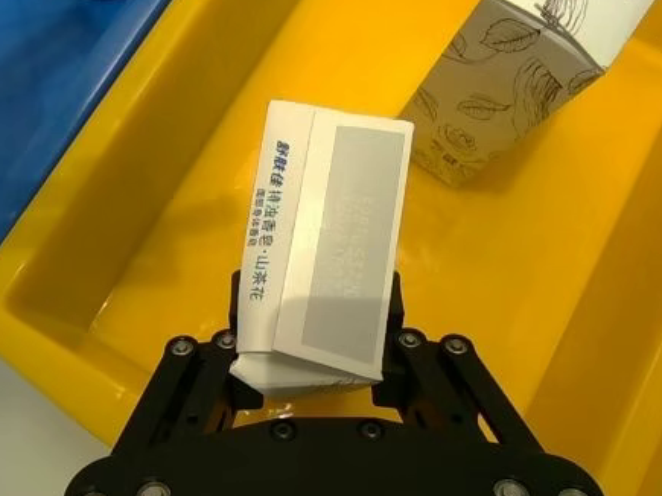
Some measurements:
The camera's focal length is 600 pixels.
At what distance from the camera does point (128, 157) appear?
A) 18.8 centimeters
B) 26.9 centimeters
A)
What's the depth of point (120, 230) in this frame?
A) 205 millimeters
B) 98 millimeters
A)
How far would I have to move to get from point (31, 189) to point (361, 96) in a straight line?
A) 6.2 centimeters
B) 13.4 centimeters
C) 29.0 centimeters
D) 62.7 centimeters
B)
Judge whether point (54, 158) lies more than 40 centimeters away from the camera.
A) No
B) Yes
A)
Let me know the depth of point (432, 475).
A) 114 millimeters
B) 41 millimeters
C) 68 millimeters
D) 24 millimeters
A)
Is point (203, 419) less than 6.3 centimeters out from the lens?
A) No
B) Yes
A)
